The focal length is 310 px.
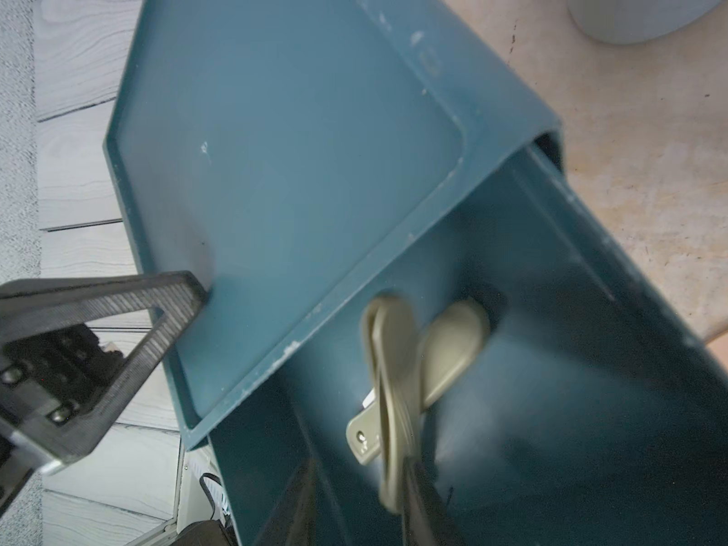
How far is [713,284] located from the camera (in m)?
0.198

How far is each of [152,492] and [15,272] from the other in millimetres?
443

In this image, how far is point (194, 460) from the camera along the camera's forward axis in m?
0.568

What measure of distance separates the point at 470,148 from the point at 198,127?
127 mm

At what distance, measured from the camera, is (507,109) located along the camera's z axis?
0.209 feet

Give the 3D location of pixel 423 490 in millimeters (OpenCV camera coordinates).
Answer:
(15, 51, 74)

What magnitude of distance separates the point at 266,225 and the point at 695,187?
27.1 centimetres

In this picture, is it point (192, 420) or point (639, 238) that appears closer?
point (192, 420)

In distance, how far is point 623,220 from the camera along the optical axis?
0.225 meters

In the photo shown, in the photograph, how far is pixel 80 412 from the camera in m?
0.113

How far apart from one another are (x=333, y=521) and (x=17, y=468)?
14.6 centimetres

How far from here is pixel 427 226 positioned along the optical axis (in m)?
0.071

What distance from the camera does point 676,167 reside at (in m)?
0.210

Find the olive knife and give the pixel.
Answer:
(391, 401)

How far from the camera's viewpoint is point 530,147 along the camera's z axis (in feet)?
0.217

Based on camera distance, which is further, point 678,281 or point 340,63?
point 678,281

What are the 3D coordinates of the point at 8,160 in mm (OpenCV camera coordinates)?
(-448, -132, 389)

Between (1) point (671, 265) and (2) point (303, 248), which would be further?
(1) point (671, 265)
